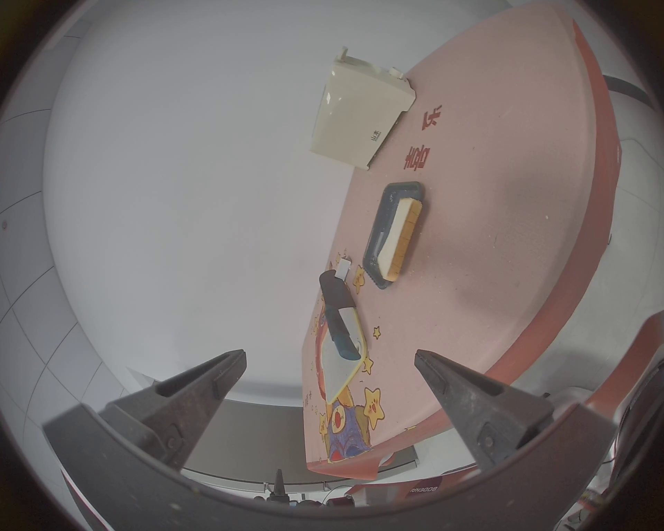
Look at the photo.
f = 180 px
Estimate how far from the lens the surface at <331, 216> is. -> 0.631 metres
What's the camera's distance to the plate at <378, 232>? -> 0.316 metres
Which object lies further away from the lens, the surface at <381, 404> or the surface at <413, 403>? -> the surface at <381, 404>
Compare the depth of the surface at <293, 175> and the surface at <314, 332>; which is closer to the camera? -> the surface at <293, 175>
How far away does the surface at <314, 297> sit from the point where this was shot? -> 0.784 metres
